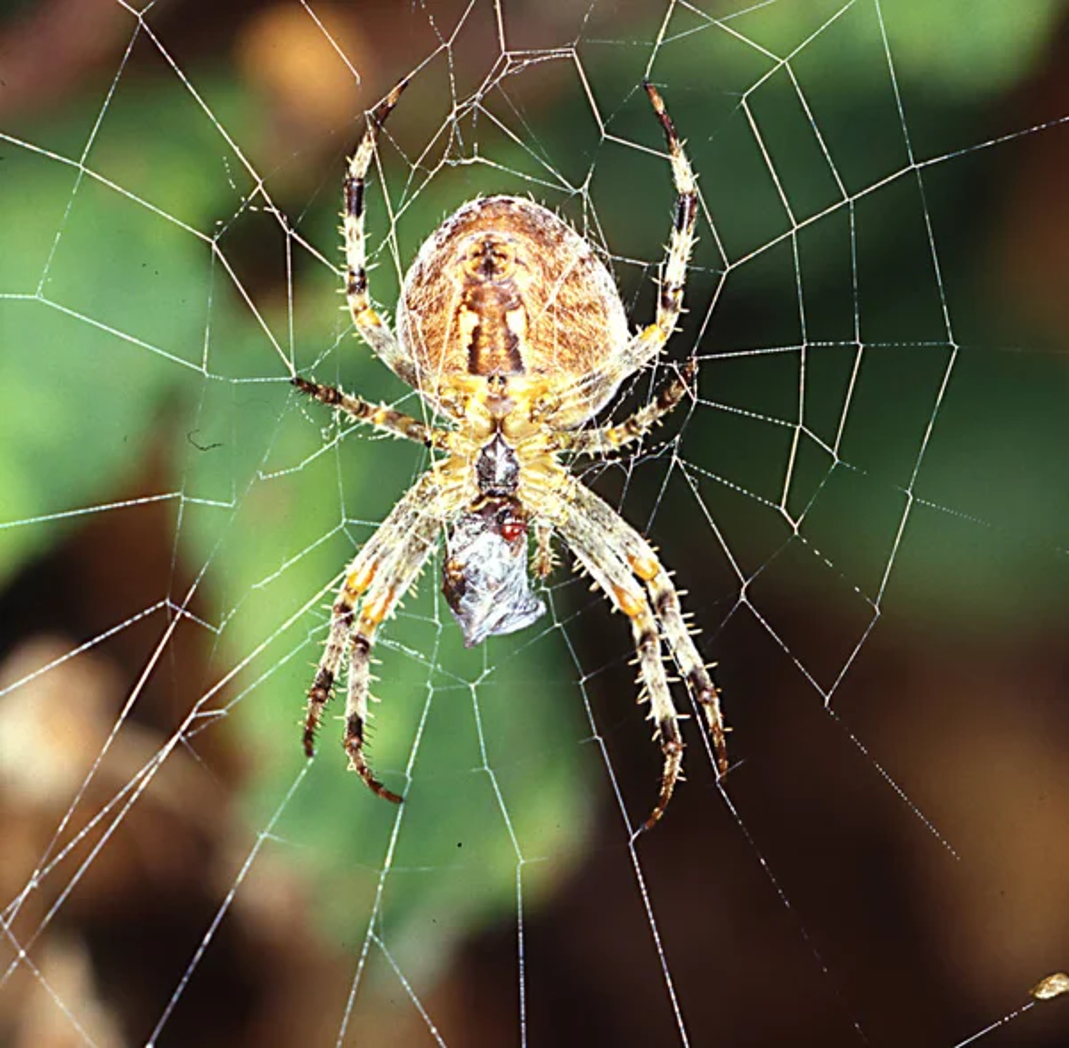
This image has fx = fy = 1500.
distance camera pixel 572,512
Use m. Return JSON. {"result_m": 0.08}
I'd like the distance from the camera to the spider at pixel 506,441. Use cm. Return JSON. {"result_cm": 8}
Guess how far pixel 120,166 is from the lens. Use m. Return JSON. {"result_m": 0.07}
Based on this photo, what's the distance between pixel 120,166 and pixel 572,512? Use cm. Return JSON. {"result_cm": 3}
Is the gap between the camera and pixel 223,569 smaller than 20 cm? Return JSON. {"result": true}
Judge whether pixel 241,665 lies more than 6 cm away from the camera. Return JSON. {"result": true}
